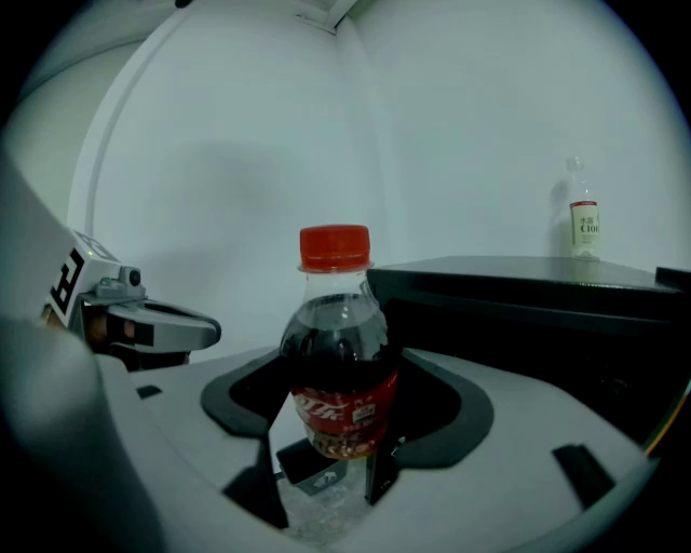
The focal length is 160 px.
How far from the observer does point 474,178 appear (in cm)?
33.9

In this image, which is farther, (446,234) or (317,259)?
(446,234)

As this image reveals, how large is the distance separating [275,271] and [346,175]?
453 millimetres

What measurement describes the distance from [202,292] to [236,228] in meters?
0.20

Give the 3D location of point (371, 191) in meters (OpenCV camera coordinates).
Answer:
(0.096, -0.312, 0.582)

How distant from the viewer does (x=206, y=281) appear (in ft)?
1.17

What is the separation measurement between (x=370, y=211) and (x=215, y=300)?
594 mm

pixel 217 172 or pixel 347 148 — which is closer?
pixel 217 172

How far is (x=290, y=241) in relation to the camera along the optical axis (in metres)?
0.49

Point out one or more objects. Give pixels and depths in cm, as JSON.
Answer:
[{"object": "cola bottle", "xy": [336, 367], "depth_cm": 5.9}]

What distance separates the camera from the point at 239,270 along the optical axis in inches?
15.98

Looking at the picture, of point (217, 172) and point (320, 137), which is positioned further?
point (320, 137)

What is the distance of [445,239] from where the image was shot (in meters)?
0.45

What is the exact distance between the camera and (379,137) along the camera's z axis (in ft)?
1.72

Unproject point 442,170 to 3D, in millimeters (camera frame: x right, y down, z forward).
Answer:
(288, -312, 404)

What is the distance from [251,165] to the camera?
0.40 metres

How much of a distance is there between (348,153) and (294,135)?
9.10 inches

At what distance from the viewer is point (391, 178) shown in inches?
21.07
